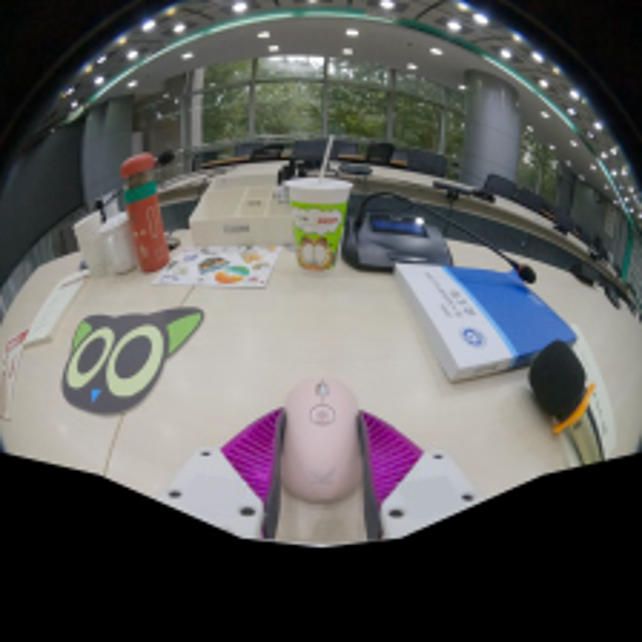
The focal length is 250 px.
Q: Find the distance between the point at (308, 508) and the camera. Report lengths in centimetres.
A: Approx. 13.9 centimetres.
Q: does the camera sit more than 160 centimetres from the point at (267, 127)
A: Yes.
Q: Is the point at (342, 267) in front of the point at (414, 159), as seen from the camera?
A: Yes.
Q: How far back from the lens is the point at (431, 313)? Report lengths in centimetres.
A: Approx. 27.4 centimetres.
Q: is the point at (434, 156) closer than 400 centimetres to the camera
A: Yes.
